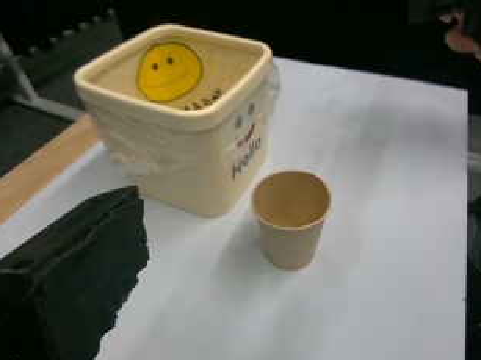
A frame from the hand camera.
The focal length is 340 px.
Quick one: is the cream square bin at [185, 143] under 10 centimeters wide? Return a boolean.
false
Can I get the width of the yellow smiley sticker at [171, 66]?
approximately 8.0 centimeters
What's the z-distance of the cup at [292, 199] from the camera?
approximately 35.4 centimeters
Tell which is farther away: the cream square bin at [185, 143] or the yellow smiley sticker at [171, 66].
the yellow smiley sticker
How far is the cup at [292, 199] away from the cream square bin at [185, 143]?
approximately 12.1 centimeters
